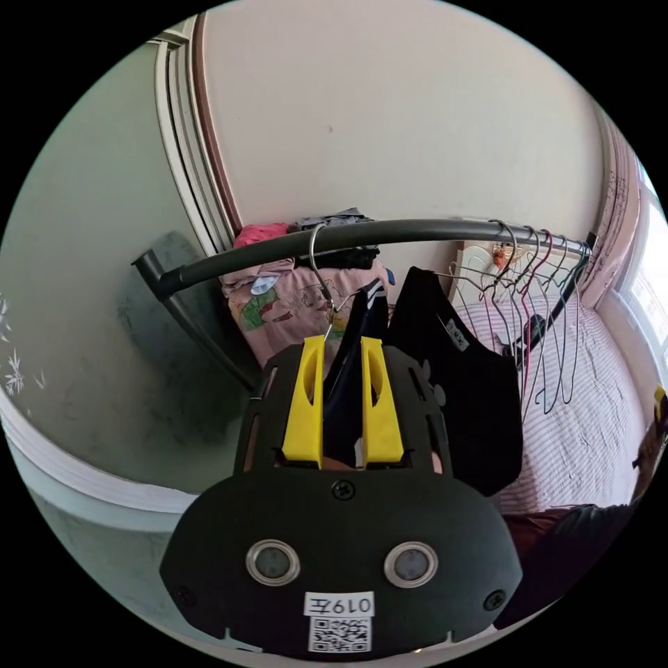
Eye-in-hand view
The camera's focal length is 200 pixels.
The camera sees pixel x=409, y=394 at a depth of 81 millimetres.
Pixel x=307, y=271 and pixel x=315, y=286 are 62 millimetres apart.
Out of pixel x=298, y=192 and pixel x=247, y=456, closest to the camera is pixel x=247, y=456.
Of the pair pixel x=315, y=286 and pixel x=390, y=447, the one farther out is pixel x=315, y=286.
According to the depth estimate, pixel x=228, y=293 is 673 millimetres from the camera.
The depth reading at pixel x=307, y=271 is 677 millimetres.
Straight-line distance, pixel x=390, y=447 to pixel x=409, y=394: 26 millimetres.
